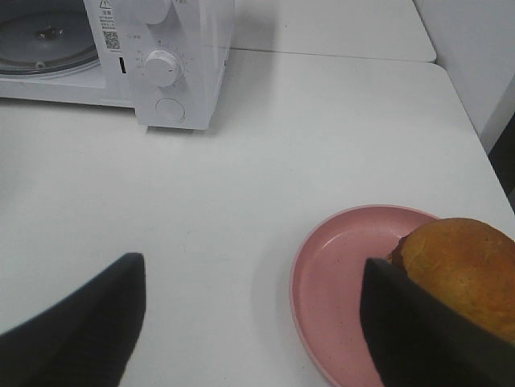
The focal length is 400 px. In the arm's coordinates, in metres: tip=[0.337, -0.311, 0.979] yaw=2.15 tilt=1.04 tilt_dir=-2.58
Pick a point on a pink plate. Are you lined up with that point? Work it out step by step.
Pink plate: pixel (326, 278)
Where the gripper would land if lowered vertically: below the picture
Gap right in the picture ≈ 0.081 m
Gap up in the picture ≈ 0.117 m
Picture right, in the arm's axes = (cos(yaw), sin(yaw)) = (cos(2.15), sin(2.15)) = (-0.547, 0.837)
Picture up, in the arm's axes = (-sin(yaw), cos(yaw)) = (-0.837, -0.547)
Move = gap right × picture right + gap up × picture up = 0.081 × (-0.547, 0.837) + 0.117 × (-0.837, -0.547) = (-0.142, 0.004) m
Target = tip + move = (0.337, -0.311) + (-0.142, 0.004) = (0.195, -0.307) m
Distance to move = √((-0.142)² + 0.004²) = 0.142 m
Lined up (within 0.02 m)? 0.142 ≥ 0.02, so no
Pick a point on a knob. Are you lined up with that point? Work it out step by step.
Knob: pixel (162, 64)
Where the gripper would land if lowered vertically: below the picture
Gap right in the picture ≈ -0.094 m
Gap up in the picture ≈ 0.323 m
Picture right, in the arm's axes = (cos(yaw), sin(yaw)) = (cos(2.15), sin(2.15)) = (-0.547, 0.837)
Picture up, in the arm's axes = (-sin(yaw), cos(yaw)) = (-0.837, -0.547)
Move = gap right × picture right + gap up × picture up = -0.094 × (-0.547, 0.837) + 0.323 × (-0.837, -0.547) = (-0.219, -0.255) m
Target = tip + move = (0.337, -0.311) + (-0.219, -0.255) = (0.118, -0.566) m
Distance to move = √((-0.219)² + (-0.255)²) = 0.336 m
Lined up (within 0.02 m)? 0.336 ≥ 0.02, so no
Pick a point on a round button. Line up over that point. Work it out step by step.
Round button: pixel (169, 108)
Where the gripper would land if lowered vertically: below the picture
Gap right in the picture ≈ -0.095 m
Gap up in the picture ≈ 0.332 m
Picture right, in the arm's axes = (cos(yaw), sin(yaw)) = (cos(2.15), sin(2.15)) = (-0.547, 0.837)
Picture up, in the arm's axes = (-sin(yaw), cos(yaw)) = (-0.837, -0.547)
Move = gap right × picture right + gap up × picture up = -0.095 × (-0.547, 0.837) + 0.332 × (-0.837, -0.547) = (-0.226, -0.261) m
Target = tip + move = (0.337, -0.311) + (-0.226, -0.261) = (0.111, -0.572) m
Distance to move = √((-0.226)² + (-0.261)²) = 0.345 m
Lined up before moving (within 0.02 m)? 0.345 ≥ 0.02, so no
